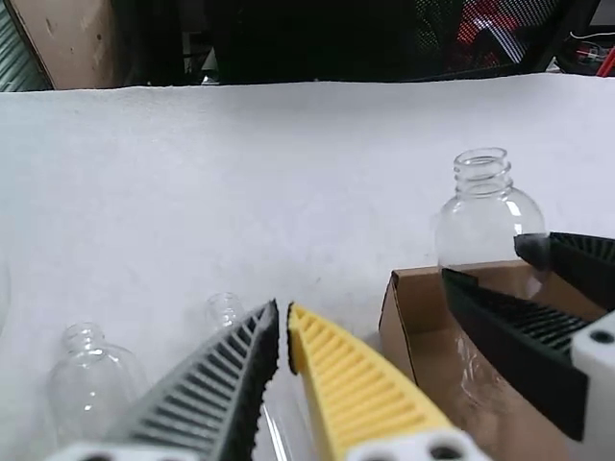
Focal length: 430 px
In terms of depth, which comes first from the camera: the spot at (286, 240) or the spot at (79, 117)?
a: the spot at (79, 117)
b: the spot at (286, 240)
b
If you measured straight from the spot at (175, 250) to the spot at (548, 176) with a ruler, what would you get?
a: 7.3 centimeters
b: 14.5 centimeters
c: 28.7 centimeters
c
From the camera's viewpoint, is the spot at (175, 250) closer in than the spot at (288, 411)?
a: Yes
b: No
b
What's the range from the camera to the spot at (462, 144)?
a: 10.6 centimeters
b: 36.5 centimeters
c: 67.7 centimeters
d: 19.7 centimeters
b
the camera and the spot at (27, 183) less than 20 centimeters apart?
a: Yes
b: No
b
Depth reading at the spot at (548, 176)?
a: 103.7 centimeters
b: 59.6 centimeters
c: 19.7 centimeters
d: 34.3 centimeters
d
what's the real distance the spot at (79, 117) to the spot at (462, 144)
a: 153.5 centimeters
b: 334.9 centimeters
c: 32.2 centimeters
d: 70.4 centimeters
c
